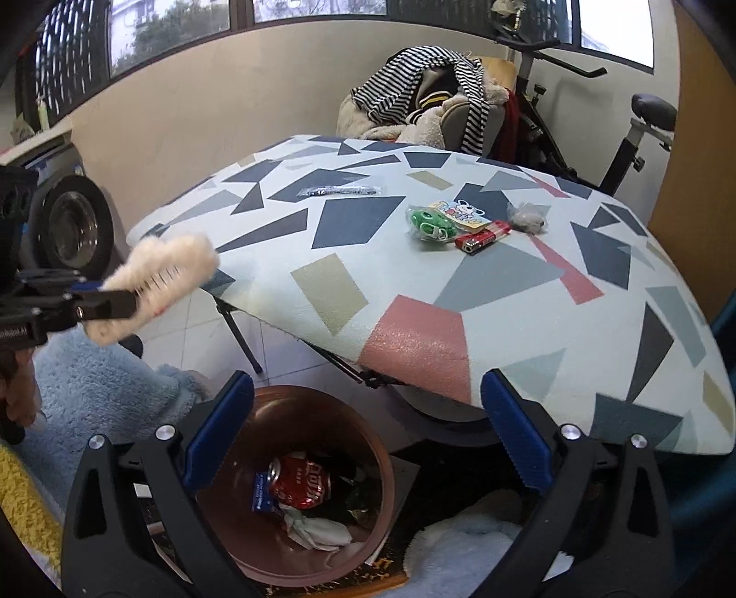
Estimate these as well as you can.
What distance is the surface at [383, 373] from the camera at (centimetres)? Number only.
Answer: 19.6
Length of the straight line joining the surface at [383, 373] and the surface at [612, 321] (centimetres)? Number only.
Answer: 22.1
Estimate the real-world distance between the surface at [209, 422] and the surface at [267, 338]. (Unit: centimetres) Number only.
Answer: 80.7
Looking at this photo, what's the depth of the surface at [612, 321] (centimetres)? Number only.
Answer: 19.3
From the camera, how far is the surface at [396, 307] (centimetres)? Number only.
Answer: 22.6
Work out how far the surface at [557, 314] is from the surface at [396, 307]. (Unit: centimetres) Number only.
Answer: 14.3
